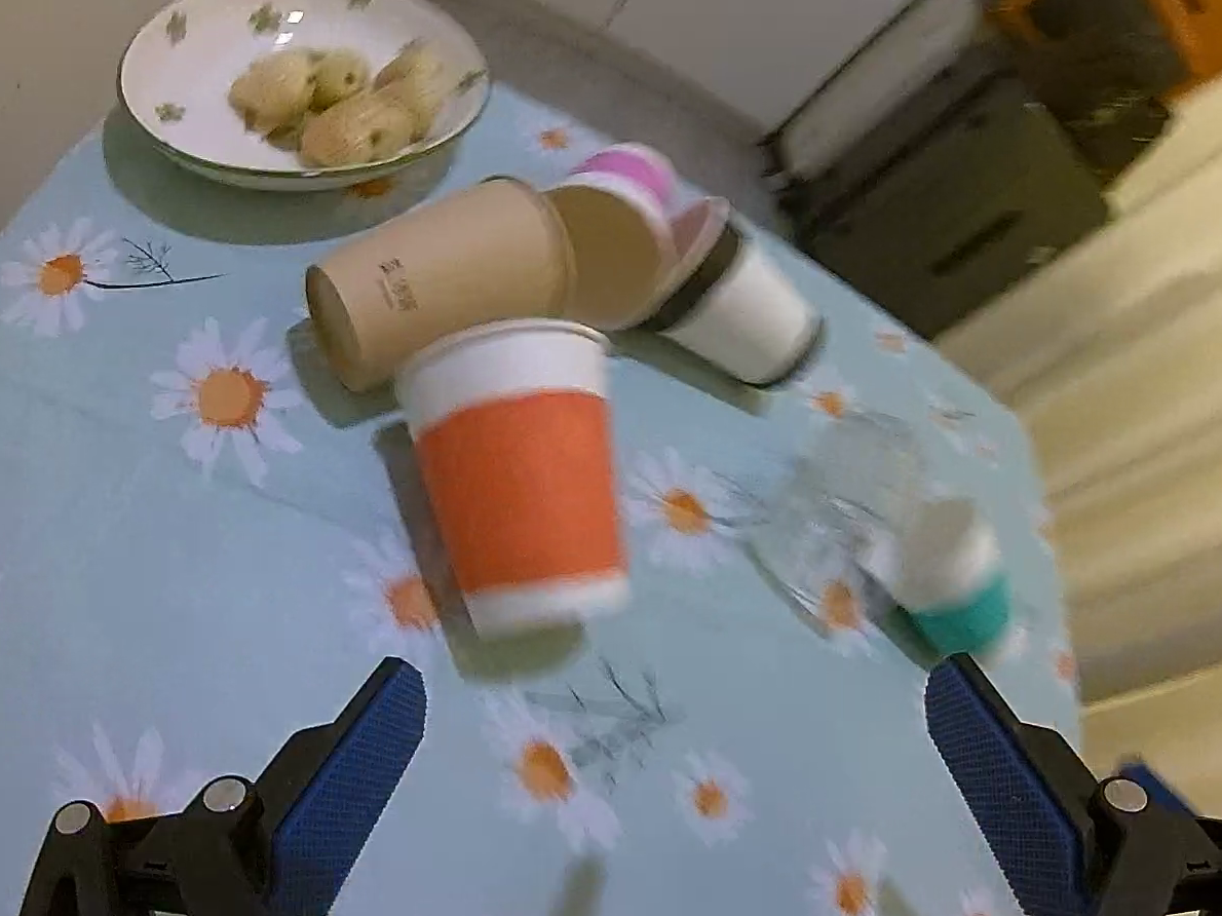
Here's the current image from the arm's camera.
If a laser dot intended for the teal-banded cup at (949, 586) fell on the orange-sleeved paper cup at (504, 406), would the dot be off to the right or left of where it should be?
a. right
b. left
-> b
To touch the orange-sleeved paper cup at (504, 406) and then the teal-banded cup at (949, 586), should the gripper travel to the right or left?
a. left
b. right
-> b
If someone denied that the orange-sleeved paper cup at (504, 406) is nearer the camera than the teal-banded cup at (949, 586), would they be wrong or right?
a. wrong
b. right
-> a
